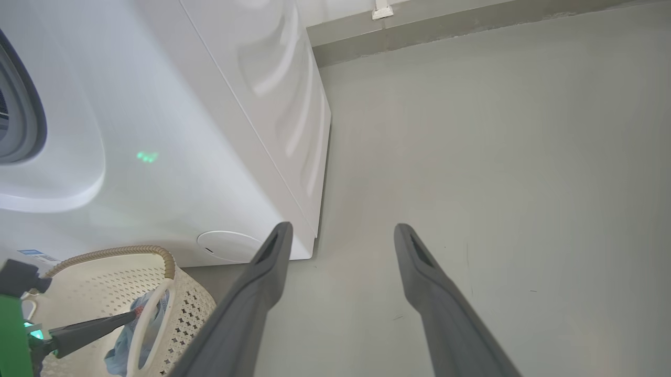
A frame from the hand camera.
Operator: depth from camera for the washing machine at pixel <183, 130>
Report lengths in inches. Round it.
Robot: 9 inches or so.
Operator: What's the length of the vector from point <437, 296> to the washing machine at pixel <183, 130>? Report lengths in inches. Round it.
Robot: approx 9 inches
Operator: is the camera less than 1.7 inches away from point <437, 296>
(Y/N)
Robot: N
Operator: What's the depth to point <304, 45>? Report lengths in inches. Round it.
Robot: Its depth is about 20 inches.
